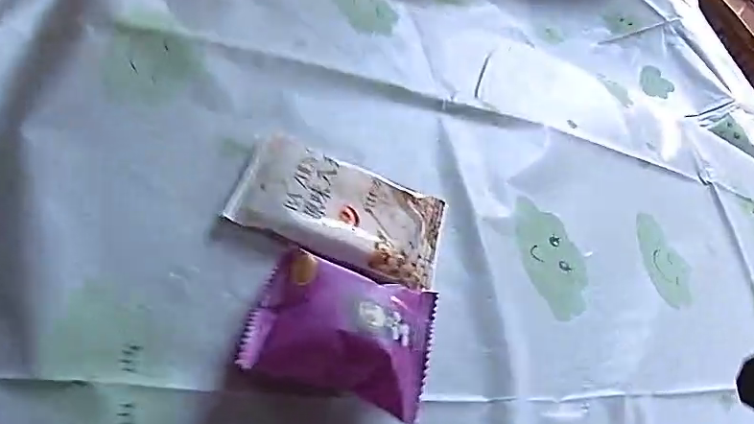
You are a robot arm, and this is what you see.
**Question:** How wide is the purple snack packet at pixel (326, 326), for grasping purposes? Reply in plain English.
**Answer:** Around 3.9 centimetres, I'd say.

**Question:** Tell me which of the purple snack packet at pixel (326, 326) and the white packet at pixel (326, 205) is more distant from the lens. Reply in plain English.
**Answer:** The farther one is the white packet.

